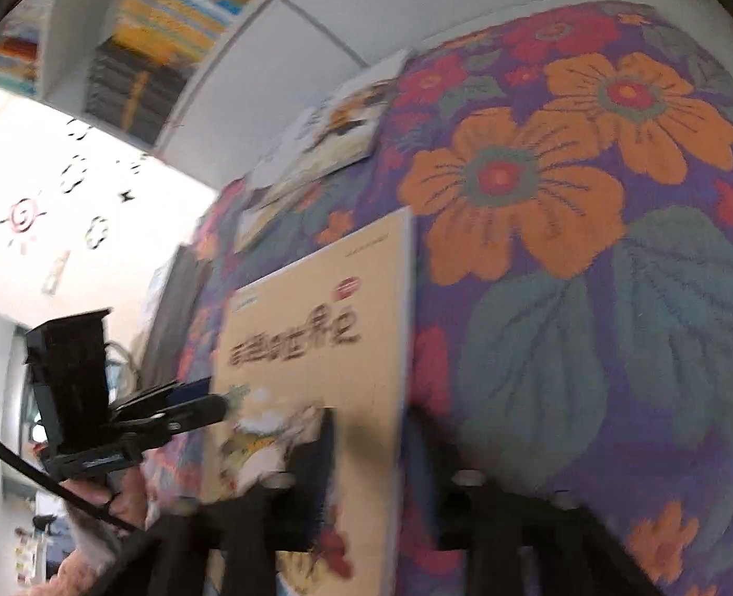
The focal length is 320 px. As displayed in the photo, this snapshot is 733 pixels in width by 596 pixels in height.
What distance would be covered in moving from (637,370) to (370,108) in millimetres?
256

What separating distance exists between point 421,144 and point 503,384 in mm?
145

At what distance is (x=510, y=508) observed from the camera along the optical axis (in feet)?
0.196

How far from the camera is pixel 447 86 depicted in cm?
18.7

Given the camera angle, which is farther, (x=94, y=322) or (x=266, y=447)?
(x=94, y=322)

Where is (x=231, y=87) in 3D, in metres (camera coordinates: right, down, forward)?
(-0.214, -0.346, 0.406)

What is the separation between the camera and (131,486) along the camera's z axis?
0.180 metres

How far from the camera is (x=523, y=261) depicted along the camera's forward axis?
0.106 metres

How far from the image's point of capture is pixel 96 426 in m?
0.159

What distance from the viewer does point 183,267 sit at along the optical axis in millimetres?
372

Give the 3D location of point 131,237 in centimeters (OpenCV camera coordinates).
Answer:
(-127.3, -37.0, 139.8)

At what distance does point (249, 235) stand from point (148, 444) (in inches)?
7.96

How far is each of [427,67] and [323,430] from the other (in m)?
0.281

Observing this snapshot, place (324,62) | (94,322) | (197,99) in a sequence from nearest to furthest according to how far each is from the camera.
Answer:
(94,322), (324,62), (197,99)

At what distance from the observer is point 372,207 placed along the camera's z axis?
181 millimetres

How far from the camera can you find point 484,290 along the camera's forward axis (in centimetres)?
11.2

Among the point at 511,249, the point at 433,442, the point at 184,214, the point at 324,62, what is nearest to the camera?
the point at 433,442

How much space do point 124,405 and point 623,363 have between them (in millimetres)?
318

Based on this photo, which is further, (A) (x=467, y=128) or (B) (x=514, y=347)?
(A) (x=467, y=128)

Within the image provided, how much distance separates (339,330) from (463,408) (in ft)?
0.240

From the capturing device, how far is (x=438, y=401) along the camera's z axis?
106 millimetres

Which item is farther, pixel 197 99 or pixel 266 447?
pixel 197 99

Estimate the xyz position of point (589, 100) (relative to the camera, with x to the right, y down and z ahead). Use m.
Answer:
(0.106, -0.100, 0.106)
